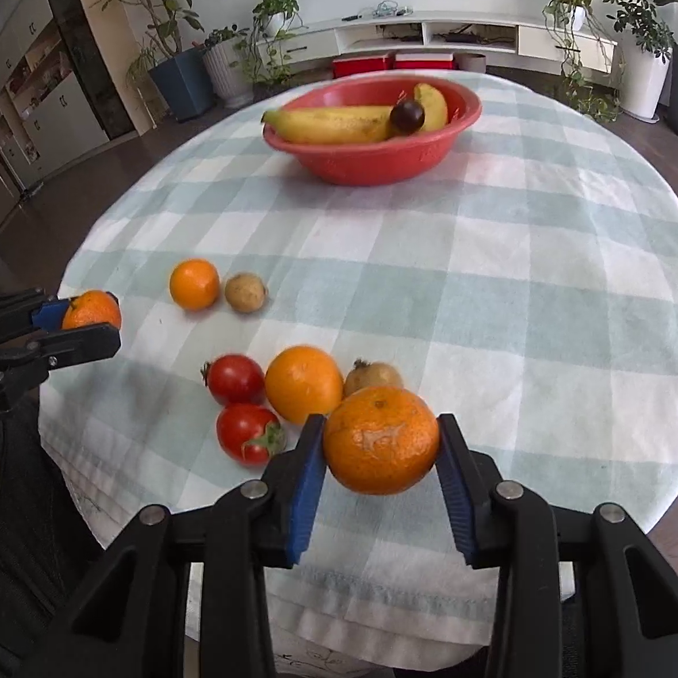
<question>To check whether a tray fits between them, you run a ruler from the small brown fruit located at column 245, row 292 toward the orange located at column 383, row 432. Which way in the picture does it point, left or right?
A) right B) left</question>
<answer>A</answer>
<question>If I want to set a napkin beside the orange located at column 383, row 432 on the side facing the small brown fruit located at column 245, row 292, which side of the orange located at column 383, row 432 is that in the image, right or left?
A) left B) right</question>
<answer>A</answer>
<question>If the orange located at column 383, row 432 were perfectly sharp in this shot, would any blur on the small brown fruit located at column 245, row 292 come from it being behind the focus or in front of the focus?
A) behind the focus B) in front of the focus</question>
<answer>A</answer>
